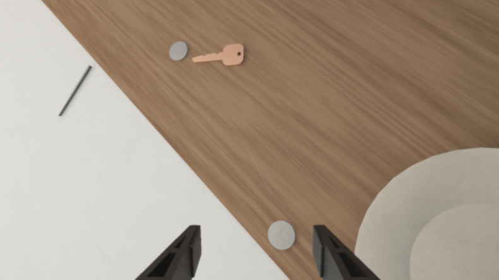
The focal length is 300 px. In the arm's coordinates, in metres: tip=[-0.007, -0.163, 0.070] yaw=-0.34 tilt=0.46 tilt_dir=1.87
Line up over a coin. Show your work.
Coin: pixel (281, 235)
Where the gripper would land: (297, 215)
Offset right in the image ~ -0.014 m
Offset up in the image ~ -0.015 m
Image right, in the arm's axes = (cos(yaw), sin(yaw)) = (cos(-0.34), sin(-0.34)) = (0.943, -0.333)
Image up, in the arm's axes = (-sin(yaw), cos(yaw)) = (0.333, 0.943)
Move = offset right * image right + offset up * image up = -0.014 * (0.943, -0.333) + (-0.015) * (0.333, 0.943) = (-0.018, -0.009) m
Target = tip + move = (-0.007, -0.163) + (-0.018, -0.009) = (-0.025, -0.172) m
Length of the move = sqrt((-0.018)**2 + (-0.009)**2) = 0.02012 m
Already lined up (within 0.02 m)? 0.02012 >= 0.02, so no
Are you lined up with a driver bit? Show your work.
Driver bit: pixel (75, 90)
Where the gripper would land: (297, 215)
Offset right in the image ~ -0.252 m
Offset up in the image ~ 0.131 m
Image right, in the arm's axes = (cos(yaw), sin(yaw)) = (cos(-0.34), sin(-0.34)) = (0.943, -0.333)
Image up, in the arm's axes = (-sin(yaw), cos(yaw)) = (0.333, 0.943)
Move = offset right * image right + offset up * image up = -0.252 * (0.943, -0.333) + 0.131 * (0.333, 0.943) = (-0.194, 0.207) m
Target = tip + move = (-0.007, -0.163) + (-0.194, 0.207) = (-0.201, 0.044) m
Length of the move = sqrt((-0.194)**2 + 0.207**2) = 0.284 m
Lined up (within 0.02 m)? 0.284 >= 0.02, so no
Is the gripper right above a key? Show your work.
Key: pixel (225, 56)
Where the gripper would land: (297, 215)
Offset right in the image ~ -0.067 m
Offset up in the image ~ 0.147 m
Image right, in the arm's axes = (cos(yaw), sin(yaw)) = (cos(-0.34), sin(-0.34)) = (0.943, -0.333)
Image up, in the arm's axes = (-sin(yaw), cos(yaw)) = (0.333, 0.943)
Move = offset right * image right + offset up * image up = -0.067 * (0.943, -0.333) + 0.147 * (0.333, 0.943) = (-0.014, 0.161) m
Target = tip + move = (-0.007, -0.163) + (-0.014, 0.161) = (-0.021, -0.002) m
Length of the move = sqrt((-0.014)**2 + 0.161**2) = 0.162 m
Lined up (within 0.02 m)? 0.162 >= 0.02, so no
